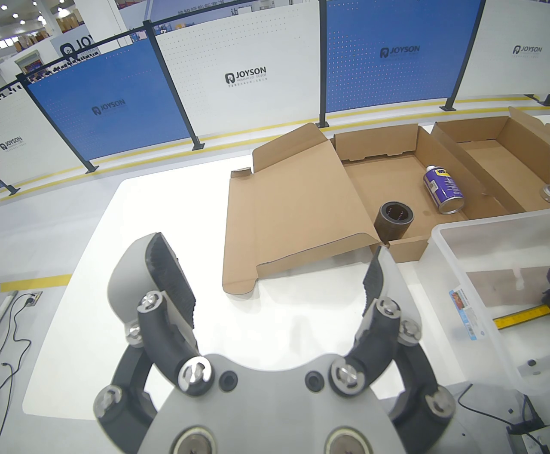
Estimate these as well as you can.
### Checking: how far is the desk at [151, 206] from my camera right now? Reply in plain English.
The desk at [151, 206] sits about 0.54 meters away.

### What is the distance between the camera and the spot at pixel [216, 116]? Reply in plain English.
Its depth is about 2.23 meters.

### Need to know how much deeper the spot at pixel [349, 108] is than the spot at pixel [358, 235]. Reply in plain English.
It's 1.93 meters deeper.

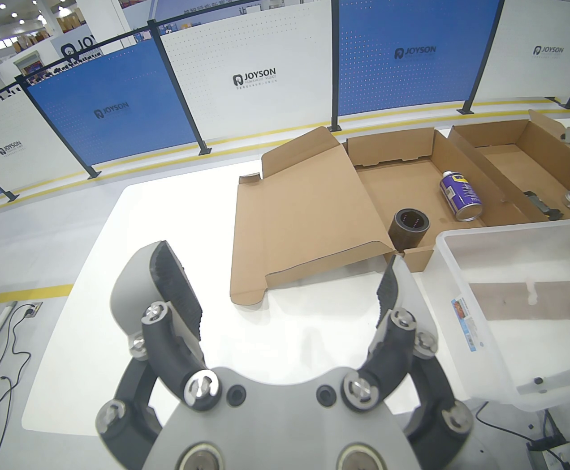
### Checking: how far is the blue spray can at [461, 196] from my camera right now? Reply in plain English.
The blue spray can at [461, 196] sits about 0.39 meters away.

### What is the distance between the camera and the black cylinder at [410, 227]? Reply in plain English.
Its depth is about 0.35 meters.

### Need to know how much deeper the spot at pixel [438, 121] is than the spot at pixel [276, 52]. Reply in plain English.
It's 0.30 meters deeper.

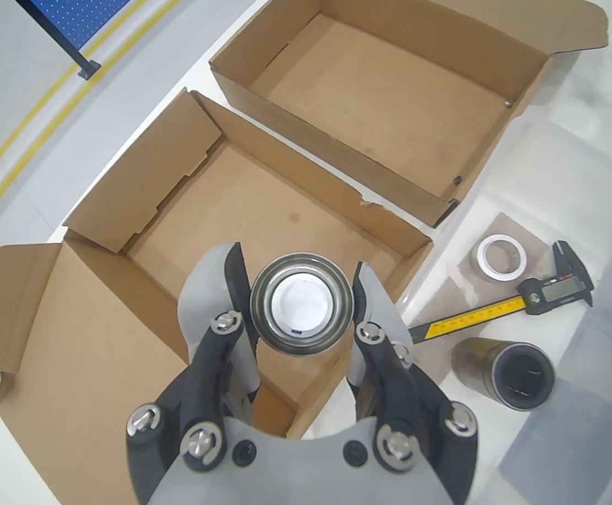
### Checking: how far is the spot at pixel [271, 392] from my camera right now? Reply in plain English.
The spot at pixel [271, 392] sits about 0.27 meters away.

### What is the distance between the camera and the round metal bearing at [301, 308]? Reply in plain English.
Its depth is about 0.11 meters.

